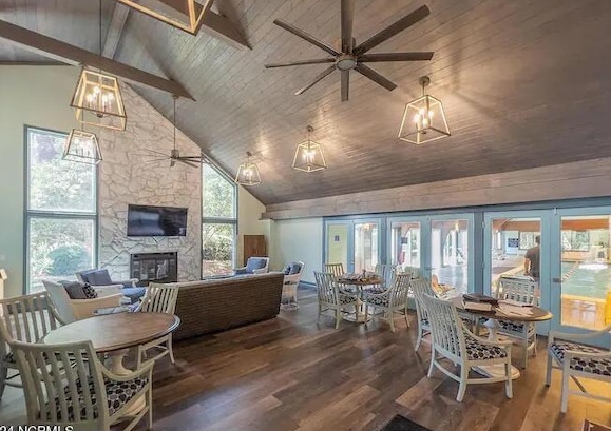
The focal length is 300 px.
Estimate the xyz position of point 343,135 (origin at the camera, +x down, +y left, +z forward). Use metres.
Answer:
(-1.49, -0.71, 5.59)

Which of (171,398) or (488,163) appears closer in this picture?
(171,398)

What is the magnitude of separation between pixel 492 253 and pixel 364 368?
11.2 feet

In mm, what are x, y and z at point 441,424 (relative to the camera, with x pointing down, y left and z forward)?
(1760, -1149, 2548)

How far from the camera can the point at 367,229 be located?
25.3 feet

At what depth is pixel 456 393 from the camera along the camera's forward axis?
3.02 meters

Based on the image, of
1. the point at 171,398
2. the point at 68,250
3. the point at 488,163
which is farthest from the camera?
the point at 68,250

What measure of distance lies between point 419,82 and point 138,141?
6.76 m

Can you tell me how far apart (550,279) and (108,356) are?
245 inches

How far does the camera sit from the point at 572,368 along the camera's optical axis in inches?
109

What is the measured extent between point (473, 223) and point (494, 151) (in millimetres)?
1556

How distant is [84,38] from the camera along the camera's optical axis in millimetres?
5834

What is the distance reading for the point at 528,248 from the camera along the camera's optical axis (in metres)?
5.09

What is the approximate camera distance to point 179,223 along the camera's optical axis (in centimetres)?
824

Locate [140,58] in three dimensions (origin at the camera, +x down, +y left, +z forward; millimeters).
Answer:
(-3334, 3483, 6423)

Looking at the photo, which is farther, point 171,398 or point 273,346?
point 273,346

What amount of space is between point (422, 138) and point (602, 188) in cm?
241

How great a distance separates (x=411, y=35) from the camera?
3.41 m

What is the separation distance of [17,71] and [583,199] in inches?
406

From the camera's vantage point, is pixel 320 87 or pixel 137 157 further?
pixel 137 157

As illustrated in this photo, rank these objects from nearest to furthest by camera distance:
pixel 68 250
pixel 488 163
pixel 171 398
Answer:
pixel 171 398
pixel 488 163
pixel 68 250

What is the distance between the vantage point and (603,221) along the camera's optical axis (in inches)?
171

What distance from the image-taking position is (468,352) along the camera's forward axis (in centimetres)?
295
